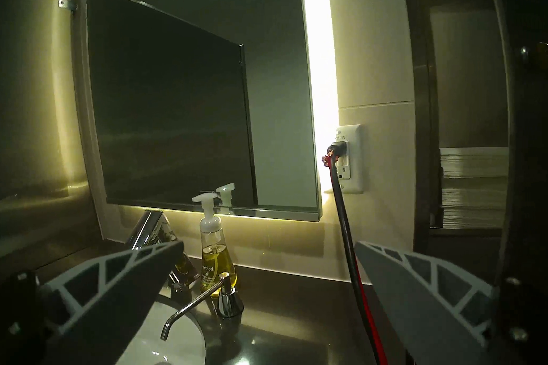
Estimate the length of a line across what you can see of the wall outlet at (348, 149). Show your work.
True size ≈ 12.1 cm
Endpoints: (347, 125), (350, 193)
Apparent size = sqrt((350 - 347)^2 + (193 - 125)^2) = 68 px
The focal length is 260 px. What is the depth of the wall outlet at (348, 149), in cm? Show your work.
Distance = focal length * true size / apparent size = 260 * 12.1 / 68 = 46.3 cm
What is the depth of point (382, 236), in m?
0.45
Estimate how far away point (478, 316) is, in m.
0.05
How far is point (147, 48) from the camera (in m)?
0.53
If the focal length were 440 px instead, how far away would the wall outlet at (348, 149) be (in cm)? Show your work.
Distance = focal length * true size / apparent size = 440 * 12.1 / 68 = 78.3 cm
